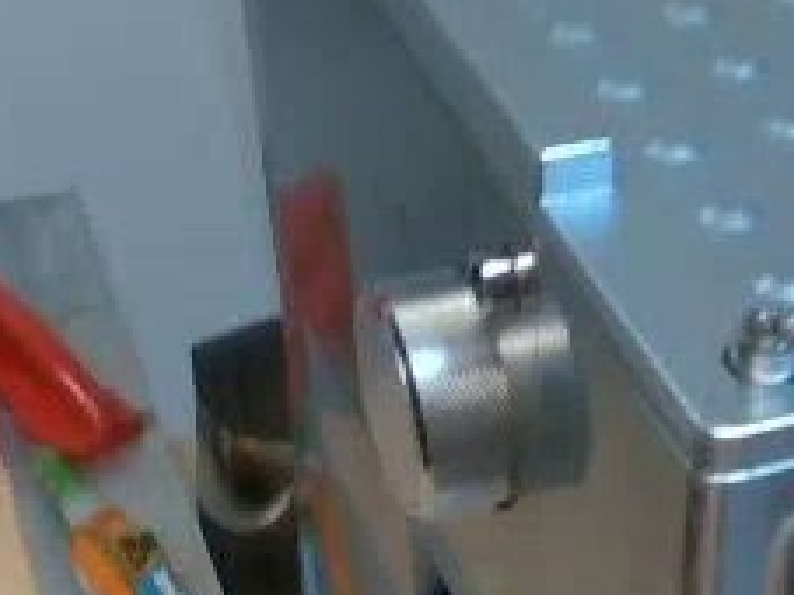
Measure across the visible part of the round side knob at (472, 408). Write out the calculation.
Real span ≈ 3.6 cm
Edges: (446, 274), (492, 507)
Apparent span = √((492 - 446)² + (507 - 274)²) = 237 px
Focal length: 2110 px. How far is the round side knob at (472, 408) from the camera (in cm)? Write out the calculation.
Distance = focal length × real span / apparent span = 2110 × 3.6 / 237 = 32.1 cm
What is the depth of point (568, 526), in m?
0.30
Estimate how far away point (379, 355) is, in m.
0.32
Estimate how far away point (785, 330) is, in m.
0.24
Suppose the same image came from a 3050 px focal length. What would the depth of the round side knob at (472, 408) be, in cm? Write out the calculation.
Distance = focal length × real span / apparent span = 3050 × 3.6 / 237 = 46.3 cm
